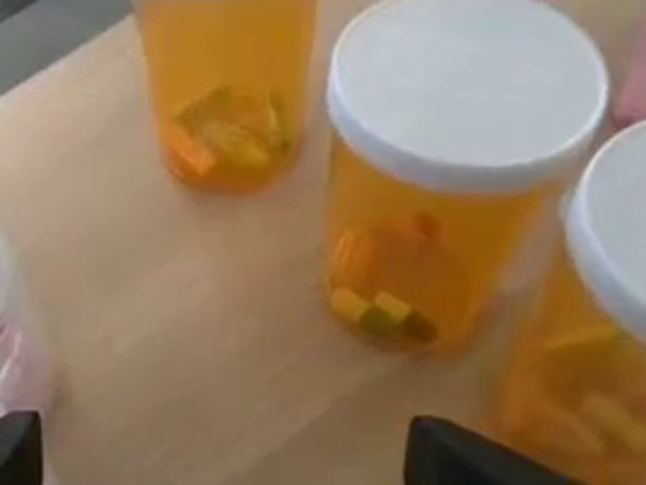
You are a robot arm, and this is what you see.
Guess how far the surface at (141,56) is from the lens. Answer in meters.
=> 0.237 m
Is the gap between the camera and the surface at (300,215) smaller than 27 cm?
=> yes
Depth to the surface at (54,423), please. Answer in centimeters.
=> 16.7 cm
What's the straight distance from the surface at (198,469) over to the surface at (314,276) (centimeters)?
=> 5.6 cm
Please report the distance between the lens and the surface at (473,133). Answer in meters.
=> 0.132 m
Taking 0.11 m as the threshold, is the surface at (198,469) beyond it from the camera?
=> yes
